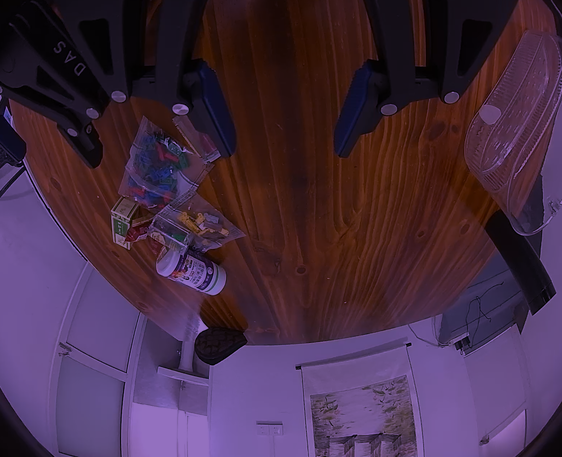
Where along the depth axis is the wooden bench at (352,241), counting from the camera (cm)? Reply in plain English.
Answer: Approximately 30.9 cm.
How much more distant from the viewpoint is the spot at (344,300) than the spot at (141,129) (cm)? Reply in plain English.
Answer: Roughly 26.0 cm.
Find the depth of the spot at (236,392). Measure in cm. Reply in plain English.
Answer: It's about 123.1 cm away.
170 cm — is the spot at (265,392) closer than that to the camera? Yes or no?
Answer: Yes
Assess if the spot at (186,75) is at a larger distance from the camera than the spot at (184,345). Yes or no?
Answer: No
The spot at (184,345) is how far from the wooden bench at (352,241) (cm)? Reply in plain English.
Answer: Approximately 258.3 cm.
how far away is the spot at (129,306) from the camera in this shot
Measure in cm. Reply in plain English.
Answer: Maybe 157.0 cm.
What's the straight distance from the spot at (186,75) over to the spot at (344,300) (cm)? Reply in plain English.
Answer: Best guess: 46.5 cm.
